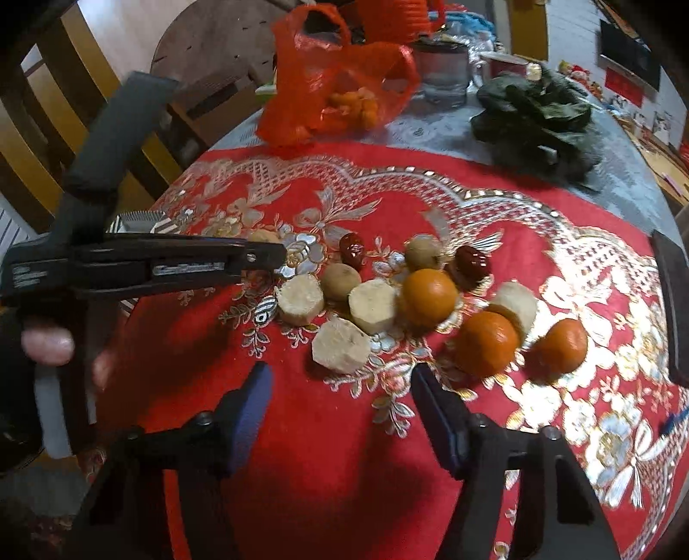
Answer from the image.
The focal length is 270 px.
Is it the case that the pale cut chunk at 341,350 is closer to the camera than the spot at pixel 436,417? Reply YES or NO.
NO
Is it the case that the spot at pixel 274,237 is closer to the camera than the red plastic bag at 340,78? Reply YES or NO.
YES
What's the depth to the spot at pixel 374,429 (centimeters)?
13.5
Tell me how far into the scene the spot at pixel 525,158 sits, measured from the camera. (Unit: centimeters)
19.7
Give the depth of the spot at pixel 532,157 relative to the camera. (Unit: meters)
0.196
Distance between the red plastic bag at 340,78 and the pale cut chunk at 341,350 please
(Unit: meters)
0.422
